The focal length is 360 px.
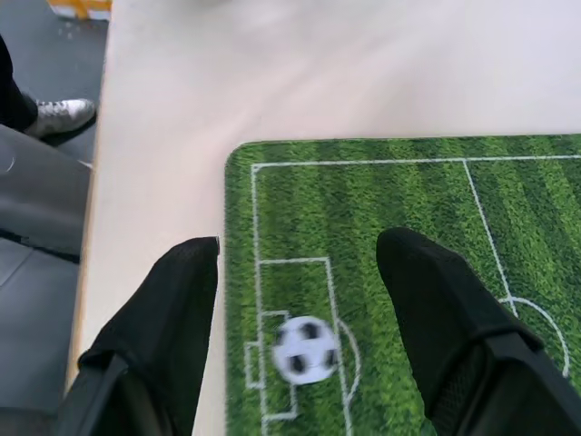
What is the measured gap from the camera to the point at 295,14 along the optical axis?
23.4cm

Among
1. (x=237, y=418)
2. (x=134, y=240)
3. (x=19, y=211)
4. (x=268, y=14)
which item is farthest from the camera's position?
(x=19, y=211)

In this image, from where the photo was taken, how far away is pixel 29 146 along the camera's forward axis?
35.5cm

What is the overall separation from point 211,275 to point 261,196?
7.7 centimetres

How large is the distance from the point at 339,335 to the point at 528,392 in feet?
0.299

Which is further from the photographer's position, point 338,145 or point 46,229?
point 46,229

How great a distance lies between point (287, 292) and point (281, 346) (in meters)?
0.022

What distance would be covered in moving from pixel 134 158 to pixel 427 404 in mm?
160

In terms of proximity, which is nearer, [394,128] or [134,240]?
[134,240]

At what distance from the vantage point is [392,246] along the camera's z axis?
9.6cm

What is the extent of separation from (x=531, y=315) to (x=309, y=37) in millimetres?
194

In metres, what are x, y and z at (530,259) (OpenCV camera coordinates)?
(0.113, 0.019, 0.163)

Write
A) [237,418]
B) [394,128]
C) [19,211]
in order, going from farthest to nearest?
[19,211], [394,128], [237,418]

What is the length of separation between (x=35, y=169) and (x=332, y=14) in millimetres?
315

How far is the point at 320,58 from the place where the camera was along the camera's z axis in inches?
8.53

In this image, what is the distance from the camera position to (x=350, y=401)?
134 mm

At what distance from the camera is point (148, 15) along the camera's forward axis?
224mm

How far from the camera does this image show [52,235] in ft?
1.272

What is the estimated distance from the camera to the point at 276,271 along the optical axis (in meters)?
0.154

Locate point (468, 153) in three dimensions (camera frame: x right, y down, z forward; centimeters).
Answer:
(9.6, -3.3, 18.7)

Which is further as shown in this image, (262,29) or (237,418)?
(262,29)

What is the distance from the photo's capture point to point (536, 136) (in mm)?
195

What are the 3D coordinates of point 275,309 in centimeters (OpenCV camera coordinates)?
(-0.4, 3.8, 14.7)
